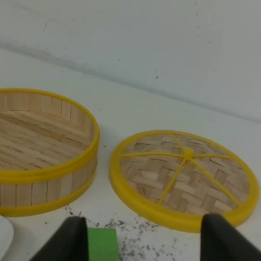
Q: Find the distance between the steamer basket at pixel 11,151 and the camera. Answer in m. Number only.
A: 0.563
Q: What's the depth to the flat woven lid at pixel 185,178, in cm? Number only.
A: 55.7
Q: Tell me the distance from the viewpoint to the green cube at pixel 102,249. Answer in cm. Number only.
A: 42.8
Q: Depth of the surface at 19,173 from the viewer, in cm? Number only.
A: 46.4
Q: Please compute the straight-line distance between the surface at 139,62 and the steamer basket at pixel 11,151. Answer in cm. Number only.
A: 36.5
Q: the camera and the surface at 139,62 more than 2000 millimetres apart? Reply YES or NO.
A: NO
